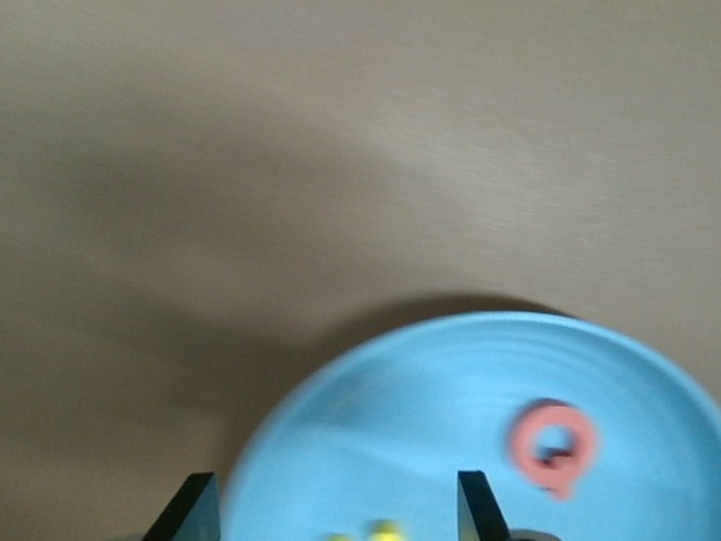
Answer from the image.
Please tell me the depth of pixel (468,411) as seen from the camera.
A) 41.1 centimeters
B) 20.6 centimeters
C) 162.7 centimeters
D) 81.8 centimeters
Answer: B
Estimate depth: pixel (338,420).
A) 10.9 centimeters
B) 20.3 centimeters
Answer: B
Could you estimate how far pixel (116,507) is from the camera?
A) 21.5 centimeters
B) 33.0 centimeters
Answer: A
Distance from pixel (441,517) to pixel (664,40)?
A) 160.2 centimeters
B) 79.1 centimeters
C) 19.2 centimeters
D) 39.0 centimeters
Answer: C
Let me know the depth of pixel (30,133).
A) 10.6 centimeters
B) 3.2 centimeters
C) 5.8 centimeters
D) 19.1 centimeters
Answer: D
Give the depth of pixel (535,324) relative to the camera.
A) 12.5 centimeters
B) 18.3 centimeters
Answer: B
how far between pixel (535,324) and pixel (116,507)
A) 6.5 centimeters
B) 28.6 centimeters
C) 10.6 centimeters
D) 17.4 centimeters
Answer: D
